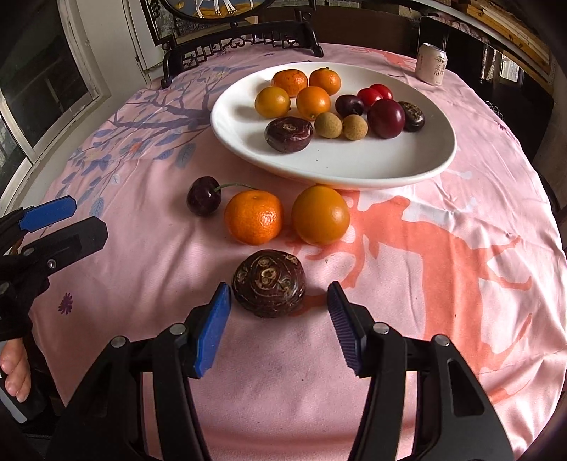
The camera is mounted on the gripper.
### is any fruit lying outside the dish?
Yes, a few pieces are.

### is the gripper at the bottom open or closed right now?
It's open, with its two fingers spread apart.

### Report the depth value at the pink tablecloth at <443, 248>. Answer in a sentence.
It's 12.9 cm away.

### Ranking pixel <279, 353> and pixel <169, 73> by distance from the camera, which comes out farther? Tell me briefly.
Pixel <169, 73>, I'd say.

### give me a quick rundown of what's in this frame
A table with a patterned cloth holds a white oval dish of mixed fruit, with a few more round fruits and a dark cherry lying outside it. Black gripper fingers with blue pads reach in from the bottom around a dark brown round item, and another black gripper shows at the left edge. A can and a dark ornamental stand sit toward the back.

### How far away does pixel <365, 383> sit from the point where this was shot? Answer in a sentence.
I'd estimate 9.5 cm.

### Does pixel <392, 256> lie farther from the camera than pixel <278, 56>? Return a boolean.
false

